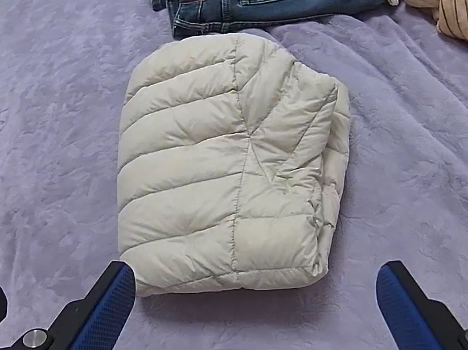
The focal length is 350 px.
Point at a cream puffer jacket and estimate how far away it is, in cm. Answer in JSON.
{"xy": [229, 160], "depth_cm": 33.8}
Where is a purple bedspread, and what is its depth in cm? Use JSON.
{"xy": [463, 194], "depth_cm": 32.3}
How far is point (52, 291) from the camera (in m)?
0.33
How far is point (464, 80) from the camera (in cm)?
38.4
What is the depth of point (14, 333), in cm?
30.7
